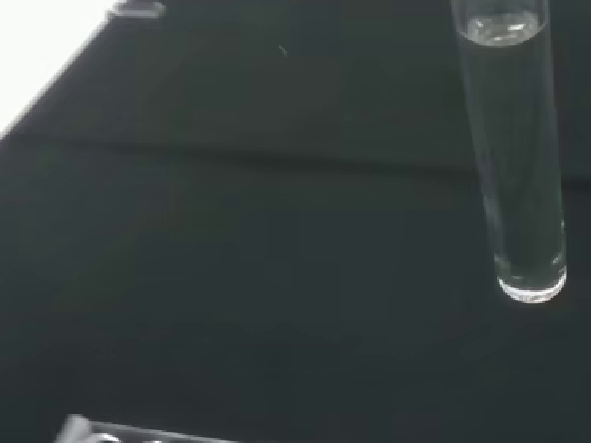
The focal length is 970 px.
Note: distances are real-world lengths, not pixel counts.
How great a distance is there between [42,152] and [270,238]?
20.5 centimetres

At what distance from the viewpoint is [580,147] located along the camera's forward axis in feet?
2.051

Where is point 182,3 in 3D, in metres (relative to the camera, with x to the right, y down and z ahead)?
(-0.099, -0.192, 0.856)

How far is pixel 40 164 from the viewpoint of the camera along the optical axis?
69.5 cm

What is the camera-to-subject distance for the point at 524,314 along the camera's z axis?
0.523 m

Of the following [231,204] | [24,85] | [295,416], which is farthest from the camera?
[24,85]

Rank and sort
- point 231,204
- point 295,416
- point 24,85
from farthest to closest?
point 24,85 → point 231,204 → point 295,416

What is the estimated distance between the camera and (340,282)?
1.843 ft

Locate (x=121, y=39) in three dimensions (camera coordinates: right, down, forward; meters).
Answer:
(-0.145, -0.154, 0.822)

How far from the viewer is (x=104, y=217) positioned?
2.097 feet

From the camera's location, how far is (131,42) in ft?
2.675

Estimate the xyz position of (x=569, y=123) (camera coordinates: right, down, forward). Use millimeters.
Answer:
(185, -66, 647)

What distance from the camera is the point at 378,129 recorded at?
67.2 cm

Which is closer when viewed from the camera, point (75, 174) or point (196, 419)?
point (196, 419)

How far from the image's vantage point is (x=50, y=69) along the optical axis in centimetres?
85.1

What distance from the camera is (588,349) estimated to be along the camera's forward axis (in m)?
0.499

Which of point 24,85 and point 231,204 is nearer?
point 231,204

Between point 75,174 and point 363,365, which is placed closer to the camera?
point 363,365

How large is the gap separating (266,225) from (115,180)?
0.406 ft

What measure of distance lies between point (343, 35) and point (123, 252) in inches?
10.94

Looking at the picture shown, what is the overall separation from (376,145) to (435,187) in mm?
62

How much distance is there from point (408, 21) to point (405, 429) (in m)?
0.403

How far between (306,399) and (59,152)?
302 millimetres
